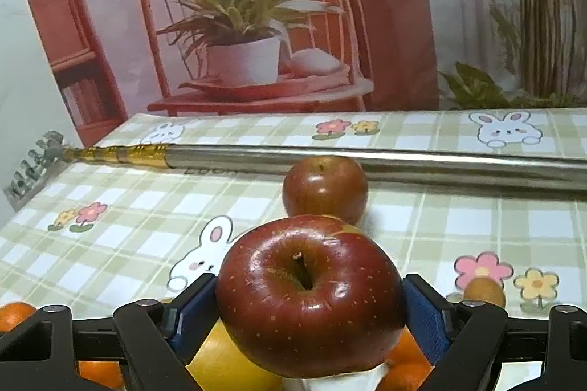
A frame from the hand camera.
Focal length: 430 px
[request] Is the apple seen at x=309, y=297 too wide to go between the gripper's fingers at their full opening of 10 cm?
Options: No | Yes
[reply] No
[request] Someone wants to drag the apple to the small brown round fruit seen at x=480, y=289. Do they drag it right or left in the picture?
Options: right | left
[reply] right
[request] Would getting the apple to the small brown round fruit seen at x=480, y=289 involve moving it closer to the camera or farther from the camera?
Options: closer | farther
[reply] farther
